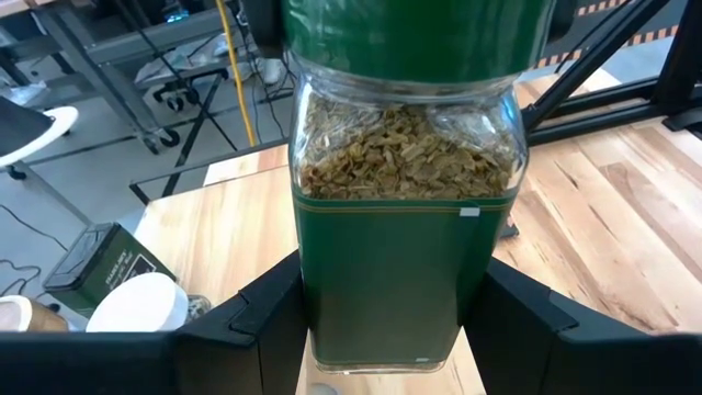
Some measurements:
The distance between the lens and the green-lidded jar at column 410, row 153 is 63 mm.
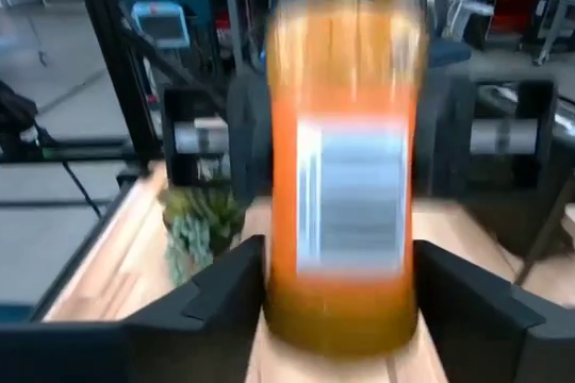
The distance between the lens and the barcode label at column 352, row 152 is 85 mm.
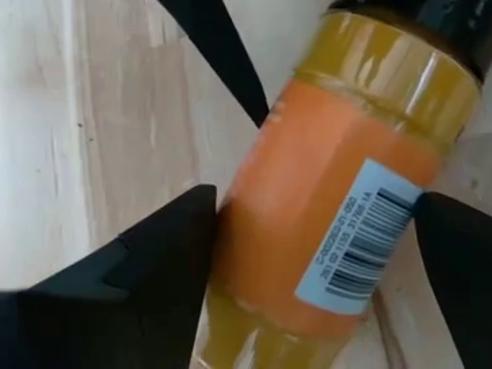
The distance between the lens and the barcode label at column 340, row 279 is 89 mm.
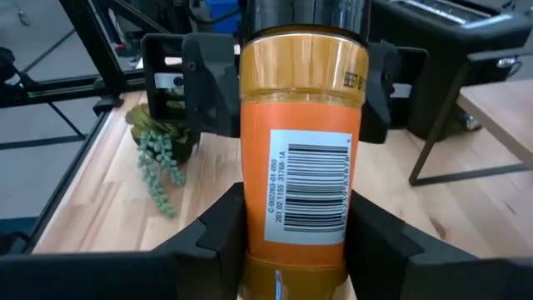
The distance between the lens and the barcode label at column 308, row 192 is 77 mm.
